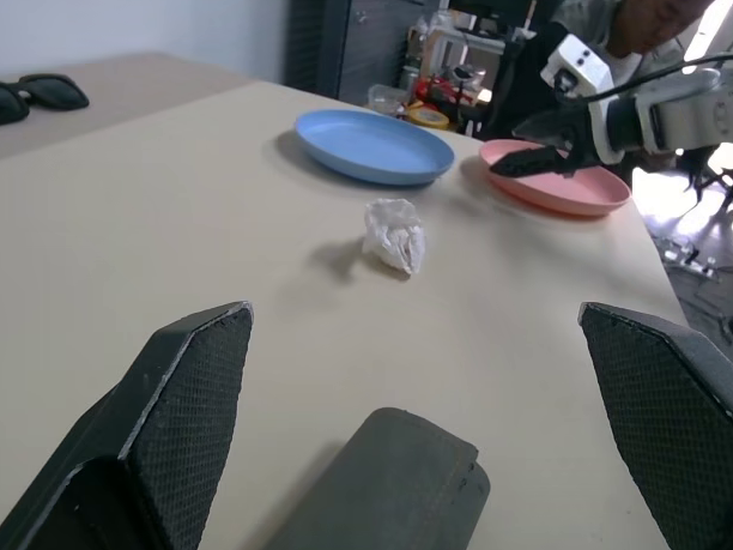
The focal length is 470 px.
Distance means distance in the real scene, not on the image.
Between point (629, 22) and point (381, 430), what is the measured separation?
1264 mm

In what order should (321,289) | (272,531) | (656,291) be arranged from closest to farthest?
(272,531) → (321,289) → (656,291)

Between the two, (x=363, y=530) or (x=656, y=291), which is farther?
(x=656, y=291)

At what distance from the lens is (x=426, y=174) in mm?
500

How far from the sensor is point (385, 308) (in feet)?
1.064

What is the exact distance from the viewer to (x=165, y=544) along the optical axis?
0.208 ft

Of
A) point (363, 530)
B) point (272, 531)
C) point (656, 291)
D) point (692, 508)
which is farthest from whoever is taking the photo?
point (656, 291)

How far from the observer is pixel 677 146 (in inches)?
15.72

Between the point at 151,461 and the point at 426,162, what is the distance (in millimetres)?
542

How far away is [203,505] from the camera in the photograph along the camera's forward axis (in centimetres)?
7.5

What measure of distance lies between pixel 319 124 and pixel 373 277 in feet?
1.055

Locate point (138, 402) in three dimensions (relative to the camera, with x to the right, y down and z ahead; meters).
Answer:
(-0.030, 0.017, 0.063)

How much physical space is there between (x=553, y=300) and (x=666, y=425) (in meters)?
0.314

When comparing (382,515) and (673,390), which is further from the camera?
(382,515)

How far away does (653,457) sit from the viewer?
76 mm

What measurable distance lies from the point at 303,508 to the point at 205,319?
112 millimetres

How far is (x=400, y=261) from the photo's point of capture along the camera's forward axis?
358 mm

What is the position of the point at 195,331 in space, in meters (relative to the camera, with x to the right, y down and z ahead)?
(-0.028, 0.009, 0.077)

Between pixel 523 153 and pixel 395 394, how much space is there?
1.126 feet

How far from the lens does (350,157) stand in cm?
53.9

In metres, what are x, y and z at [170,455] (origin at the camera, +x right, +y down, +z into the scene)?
(-0.027, 0.025, 0.065)

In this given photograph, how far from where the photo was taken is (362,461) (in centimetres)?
18.2

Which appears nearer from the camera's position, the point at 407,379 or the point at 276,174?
the point at 407,379
